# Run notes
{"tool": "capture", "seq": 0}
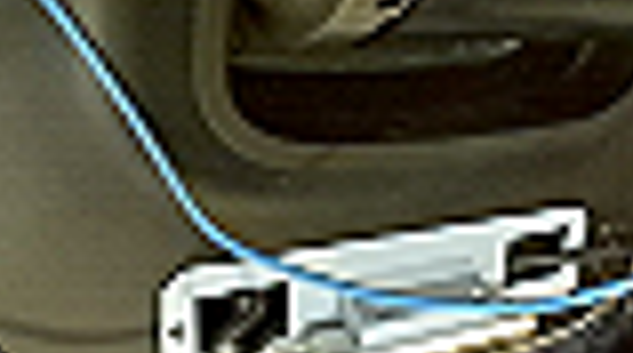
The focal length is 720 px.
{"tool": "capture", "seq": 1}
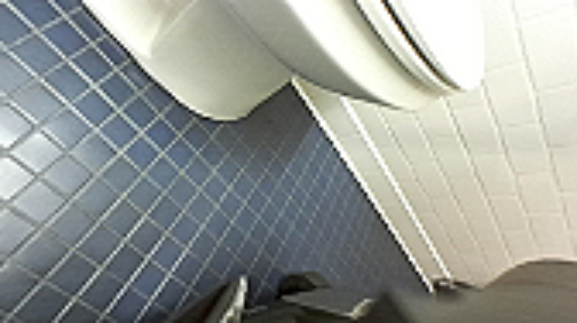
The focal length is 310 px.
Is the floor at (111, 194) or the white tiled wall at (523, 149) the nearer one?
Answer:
The floor
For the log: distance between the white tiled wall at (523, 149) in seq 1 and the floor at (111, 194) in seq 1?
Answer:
93.1 centimetres
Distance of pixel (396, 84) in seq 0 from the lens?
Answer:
31.8 centimetres
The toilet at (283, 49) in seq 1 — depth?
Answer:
36.5 centimetres
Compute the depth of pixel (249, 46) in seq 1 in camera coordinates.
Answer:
50.4 centimetres
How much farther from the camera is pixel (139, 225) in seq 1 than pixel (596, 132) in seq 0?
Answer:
23.9 centimetres
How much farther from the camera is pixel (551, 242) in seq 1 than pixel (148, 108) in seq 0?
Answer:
69.4 centimetres
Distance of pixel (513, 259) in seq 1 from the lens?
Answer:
107.3 centimetres
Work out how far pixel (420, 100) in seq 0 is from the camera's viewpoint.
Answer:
30.7 centimetres
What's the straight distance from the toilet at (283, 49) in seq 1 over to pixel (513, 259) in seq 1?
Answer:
116.7 centimetres
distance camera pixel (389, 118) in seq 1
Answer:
87.3 centimetres
